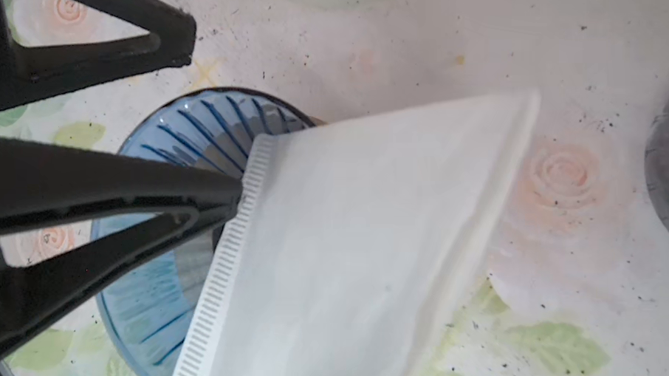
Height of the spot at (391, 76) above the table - 0.0cm
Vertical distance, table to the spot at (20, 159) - 24.0cm
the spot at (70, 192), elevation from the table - 23.5cm
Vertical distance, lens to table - 31.8cm
